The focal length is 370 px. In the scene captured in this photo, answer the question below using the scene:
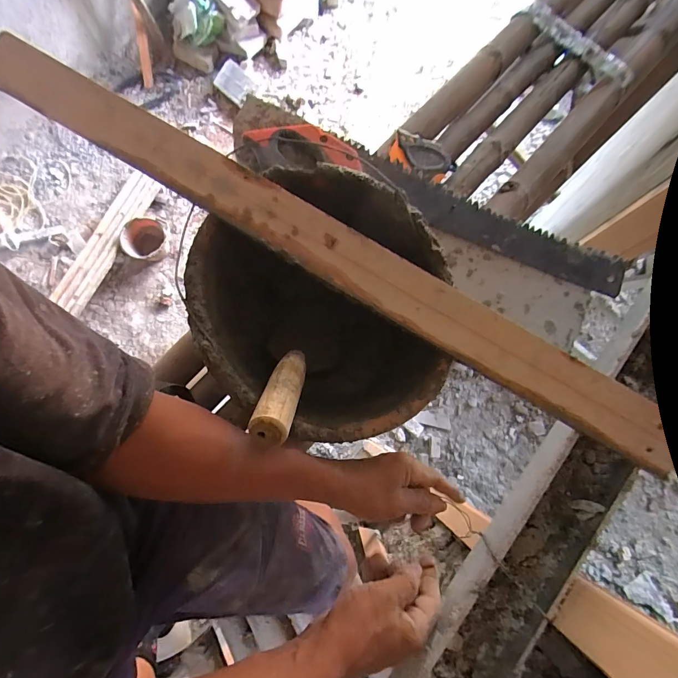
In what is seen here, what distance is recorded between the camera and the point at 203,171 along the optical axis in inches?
14.83

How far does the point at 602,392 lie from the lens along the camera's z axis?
351 mm

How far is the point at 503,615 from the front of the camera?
13.52 inches

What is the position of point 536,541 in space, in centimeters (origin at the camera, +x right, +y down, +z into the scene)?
(18.5, 18.9, 34.5)

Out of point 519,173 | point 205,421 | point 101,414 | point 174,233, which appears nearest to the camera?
point 101,414

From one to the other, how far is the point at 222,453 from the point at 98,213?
2.705 m

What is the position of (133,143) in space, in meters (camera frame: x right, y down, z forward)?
(-0.211, -0.201, 0.374)

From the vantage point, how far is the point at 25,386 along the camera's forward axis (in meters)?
0.199

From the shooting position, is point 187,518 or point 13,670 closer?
point 13,670

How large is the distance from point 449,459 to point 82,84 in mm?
2248

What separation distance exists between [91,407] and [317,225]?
0.249m

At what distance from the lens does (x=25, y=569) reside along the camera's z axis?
22.3 cm

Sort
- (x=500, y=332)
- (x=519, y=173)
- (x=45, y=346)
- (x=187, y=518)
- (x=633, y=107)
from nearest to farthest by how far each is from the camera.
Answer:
1. (x=45, y=346)
2. (x=500, y=332)
3. (x=187, y=518)
4. (x=519, y=173)
5. (x=633, y=107)

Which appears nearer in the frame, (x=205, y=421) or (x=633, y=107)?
(x=205, y=421)

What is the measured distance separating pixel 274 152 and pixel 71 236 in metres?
2.536

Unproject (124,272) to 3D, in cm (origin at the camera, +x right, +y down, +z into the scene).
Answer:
(-136.9, -42.6, 230.7)

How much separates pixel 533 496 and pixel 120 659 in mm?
428

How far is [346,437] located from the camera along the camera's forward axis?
1.155 feet

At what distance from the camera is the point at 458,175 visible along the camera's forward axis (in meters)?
0.634

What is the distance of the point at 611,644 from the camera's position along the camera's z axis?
10.55 inches

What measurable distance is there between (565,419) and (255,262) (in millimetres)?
373

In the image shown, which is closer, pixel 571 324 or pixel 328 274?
pixel 328 274

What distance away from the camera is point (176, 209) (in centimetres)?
236.2
